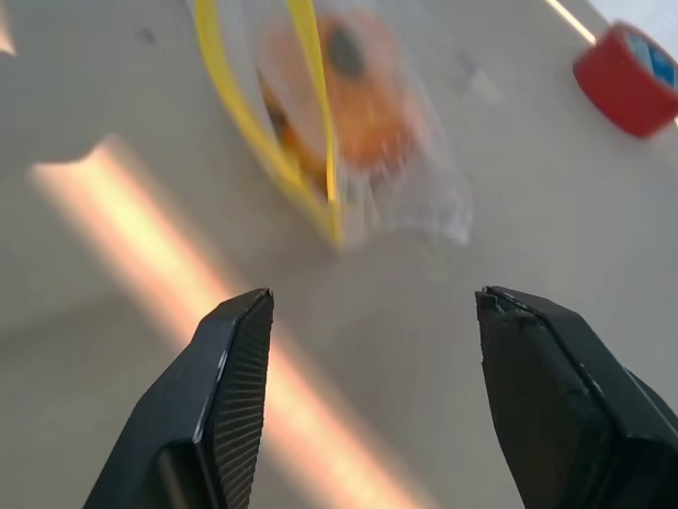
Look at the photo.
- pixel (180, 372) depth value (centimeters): 6.5
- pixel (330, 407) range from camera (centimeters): 15.5
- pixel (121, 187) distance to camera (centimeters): 16.4
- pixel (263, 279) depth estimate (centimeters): 16.9
